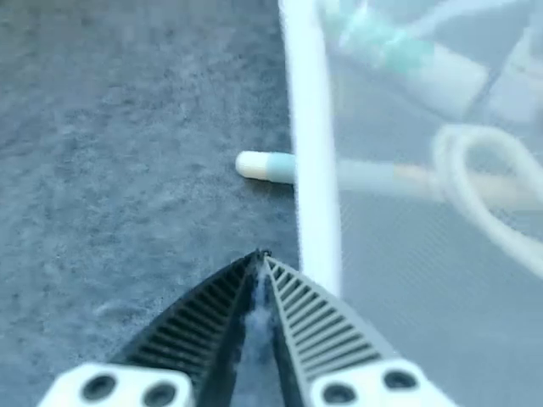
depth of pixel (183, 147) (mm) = 176
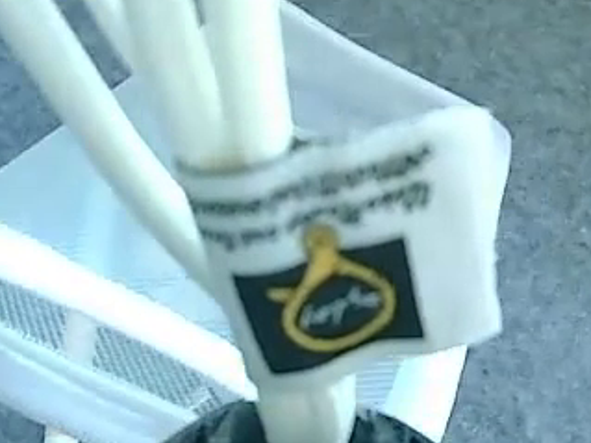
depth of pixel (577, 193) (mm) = 340
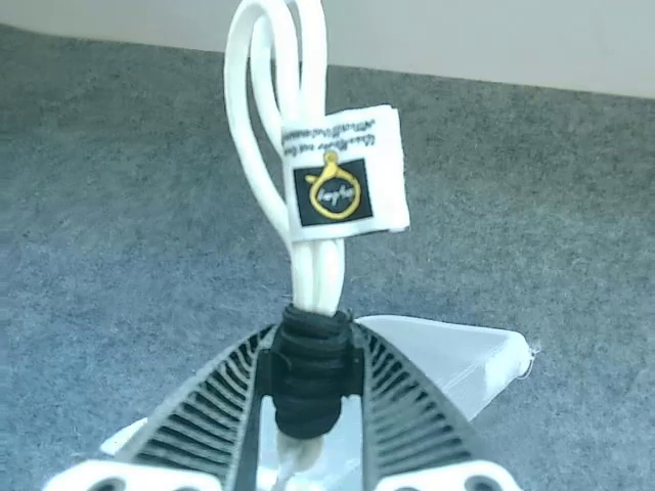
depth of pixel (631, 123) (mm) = 386
